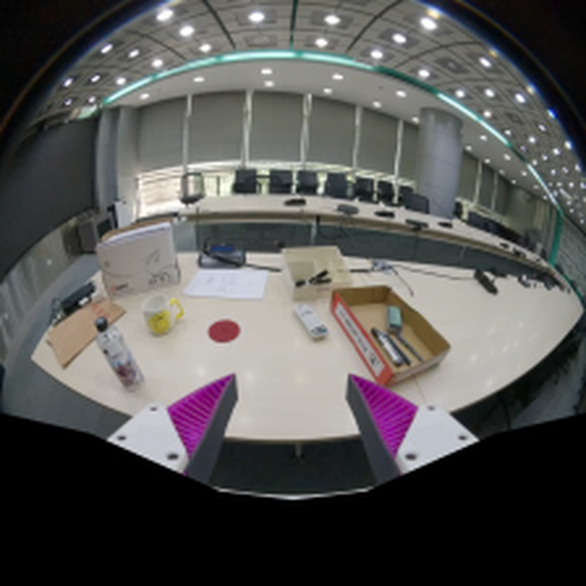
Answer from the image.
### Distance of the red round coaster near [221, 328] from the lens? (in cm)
Roughly 61.9 cm from the viewpoint.

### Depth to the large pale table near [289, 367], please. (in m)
Its depth is about 0.525 m.

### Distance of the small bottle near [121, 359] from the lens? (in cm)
Estimated at 35.3 cm.

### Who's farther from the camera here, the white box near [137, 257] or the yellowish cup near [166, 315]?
The white box is the farther one.

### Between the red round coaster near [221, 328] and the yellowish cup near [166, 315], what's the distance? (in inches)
6.4 in or so.

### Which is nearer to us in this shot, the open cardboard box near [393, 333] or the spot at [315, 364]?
The spot at [315, 364] is nearer the lens.

